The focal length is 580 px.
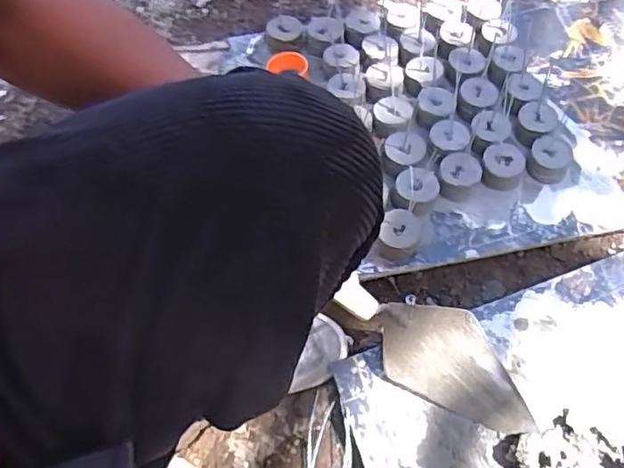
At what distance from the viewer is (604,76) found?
2.605ft

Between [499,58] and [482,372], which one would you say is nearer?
[482,372]

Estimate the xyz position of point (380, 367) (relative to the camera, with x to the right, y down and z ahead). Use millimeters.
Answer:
(82, 150, 650)

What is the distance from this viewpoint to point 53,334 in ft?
1.10

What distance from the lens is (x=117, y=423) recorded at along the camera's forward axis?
351 mm

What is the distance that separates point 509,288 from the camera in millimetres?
681

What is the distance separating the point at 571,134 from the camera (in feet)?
2.45

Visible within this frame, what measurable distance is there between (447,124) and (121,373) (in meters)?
0.54

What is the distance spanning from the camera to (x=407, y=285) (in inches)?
27.77

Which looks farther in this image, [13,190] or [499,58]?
[499,58]

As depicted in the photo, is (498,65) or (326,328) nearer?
(326,328)

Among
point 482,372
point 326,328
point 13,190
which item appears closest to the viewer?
point 13,190

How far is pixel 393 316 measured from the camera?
59.9 centimetres

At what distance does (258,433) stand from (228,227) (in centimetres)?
42.2

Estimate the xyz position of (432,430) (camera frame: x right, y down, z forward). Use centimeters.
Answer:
(13.6, 21.6, 62.5)

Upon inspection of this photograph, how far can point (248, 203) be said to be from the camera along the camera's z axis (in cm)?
28.9

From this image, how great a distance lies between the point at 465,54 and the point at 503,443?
527mm

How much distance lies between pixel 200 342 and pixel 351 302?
0.835 feet

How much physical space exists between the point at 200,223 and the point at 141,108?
70 mm

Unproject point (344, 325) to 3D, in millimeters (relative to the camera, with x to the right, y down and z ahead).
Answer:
(45, 110, 700)

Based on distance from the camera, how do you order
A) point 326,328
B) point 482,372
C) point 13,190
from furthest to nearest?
1. point 326,328
2. point 482,372
3. point 13,190

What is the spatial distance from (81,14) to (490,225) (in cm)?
48.7

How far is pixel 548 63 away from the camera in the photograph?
2.691ft
